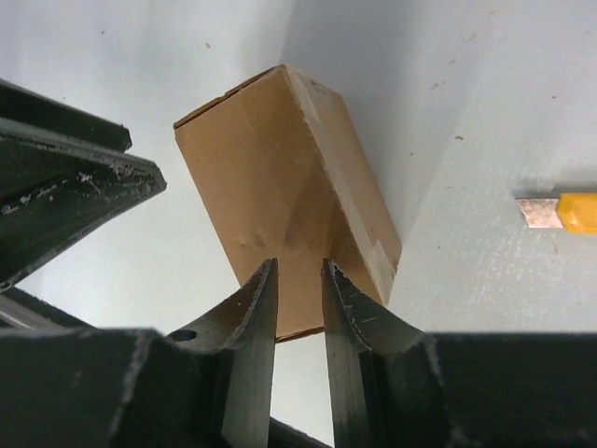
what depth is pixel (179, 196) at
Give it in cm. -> 29.8 cm.
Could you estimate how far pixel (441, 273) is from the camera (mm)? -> 238 mm.
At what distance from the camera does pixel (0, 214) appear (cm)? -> 12.8 cm.
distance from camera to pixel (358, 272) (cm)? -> 15.0 cm.
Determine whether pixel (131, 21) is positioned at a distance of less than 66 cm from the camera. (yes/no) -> Yes.
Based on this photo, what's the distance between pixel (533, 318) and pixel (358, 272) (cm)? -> 14.5 cm.
